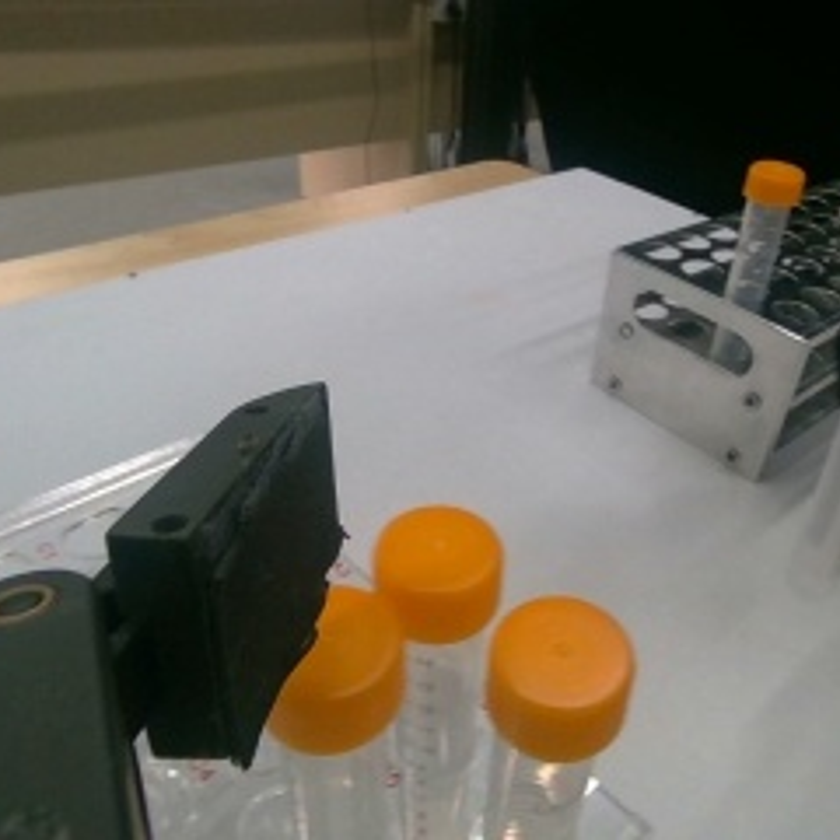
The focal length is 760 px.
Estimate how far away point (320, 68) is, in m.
1.641
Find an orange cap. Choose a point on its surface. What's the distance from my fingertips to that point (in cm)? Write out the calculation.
Where the fingertips would meet: pixel (591, 433), depth ≈ 11.2 cm
Orange cap: pixel (558, 684), depth ≈ 10.1 cm
Ahead = object depth - fingertip depth = 10.1 - 11.2 = -1.1 cm
Right of the fingertips ≈ -0.5 cm
Down from the fingertips ≈ 3.3 cm
Distance = sqrt(ahead^2 + right^2 + down^2) = sqrt((-1.1)^2 + (-0.5)^2 + 3.3^2) = 3.5 cm
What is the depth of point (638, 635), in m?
0.263
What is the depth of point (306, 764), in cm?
10.3
